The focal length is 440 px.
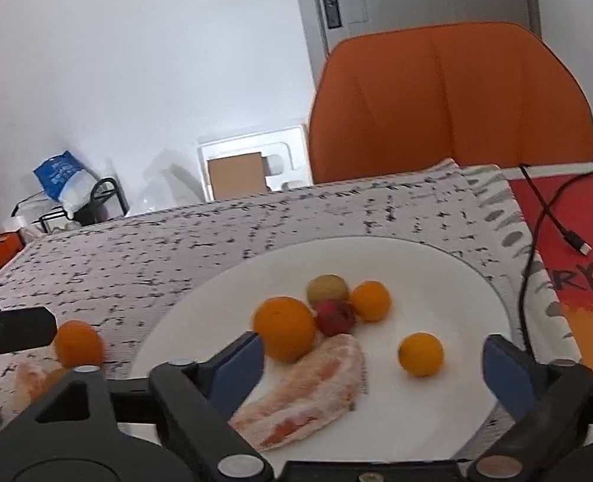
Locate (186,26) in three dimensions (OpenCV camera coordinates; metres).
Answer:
(-0.477, -0.858, 1.605)

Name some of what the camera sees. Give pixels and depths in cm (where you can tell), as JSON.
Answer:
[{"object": "black cable", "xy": [553, 211]}, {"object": "brownish round fruit", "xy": [327, 289], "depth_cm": 27.9}, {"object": "white plate", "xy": [436, 270], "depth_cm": 25.9}, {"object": "small yellow-orange fruit", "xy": [421, 354], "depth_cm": 21.2}]

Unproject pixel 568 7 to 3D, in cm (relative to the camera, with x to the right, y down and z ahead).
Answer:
(83.4, -75.7, 105.8)

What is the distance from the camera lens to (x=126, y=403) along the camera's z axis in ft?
0.29

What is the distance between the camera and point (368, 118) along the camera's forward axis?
2.233ft

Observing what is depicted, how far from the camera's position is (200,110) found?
5.805 feet

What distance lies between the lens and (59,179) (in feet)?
5.98

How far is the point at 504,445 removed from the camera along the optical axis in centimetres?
5.8

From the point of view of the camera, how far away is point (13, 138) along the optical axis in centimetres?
198.6

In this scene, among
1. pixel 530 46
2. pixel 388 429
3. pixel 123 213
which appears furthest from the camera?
pixel 123 213

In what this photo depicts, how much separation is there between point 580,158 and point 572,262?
1.406 feet

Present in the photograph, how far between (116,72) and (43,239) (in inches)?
55.34

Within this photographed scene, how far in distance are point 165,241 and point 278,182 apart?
4.473 feet

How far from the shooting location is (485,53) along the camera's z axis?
662 millimetres

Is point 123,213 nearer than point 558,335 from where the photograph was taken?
No

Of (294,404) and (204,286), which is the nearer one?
(294,404)

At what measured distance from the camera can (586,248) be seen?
28.5 cm

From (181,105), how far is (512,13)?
138.3 centimetres
